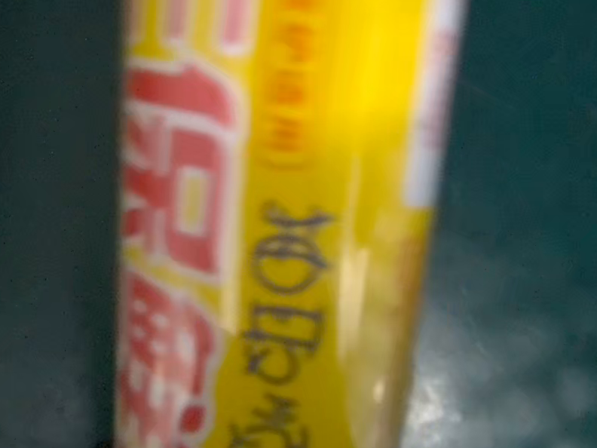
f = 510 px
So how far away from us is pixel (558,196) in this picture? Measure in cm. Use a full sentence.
Pixel (558,196) has a depth from the camera of 9.4 cm.
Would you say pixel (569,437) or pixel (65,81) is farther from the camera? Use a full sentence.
Measured from the camera, the farther of pixel (569,437) and pixel (65,81) is pixel (569,437).
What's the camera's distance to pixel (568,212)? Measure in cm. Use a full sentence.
Relative to the camera, pixel (568,212) sits at a depth of 9.5 cm.
